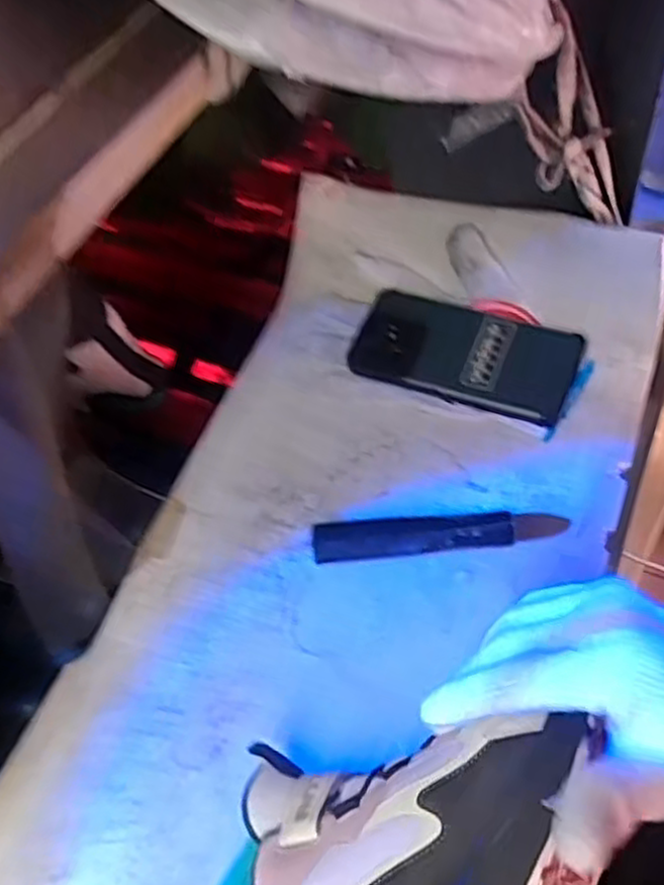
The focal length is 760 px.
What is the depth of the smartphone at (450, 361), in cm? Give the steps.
Edges: (359, 327), (575, 387)
Real span across the line of sight ~ 16.4 cm
Span in the image = sqrt((575 - 359)**2 + (387 - 327)**2) = 224 px
Distance = focal length * real span / span in the image = 760 * 16.4 / 224 = 55.6 cm
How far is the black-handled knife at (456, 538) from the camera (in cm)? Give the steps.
Edges: (311, 545), (568, 524)
Real span across the line of sight ~ 16.9 cm
Span in the image = sqrt((568 - 311)**2 + (545 - 524)**2) = 258 px
Distance = focal length * real span / span in the image = 760 * 16.9 / 258 = 49.8 cm
